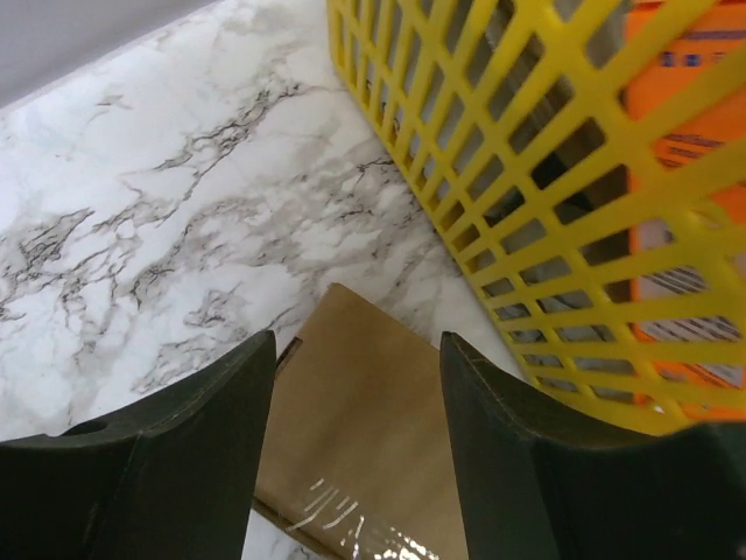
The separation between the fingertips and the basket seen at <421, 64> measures 11.8 centimetres.
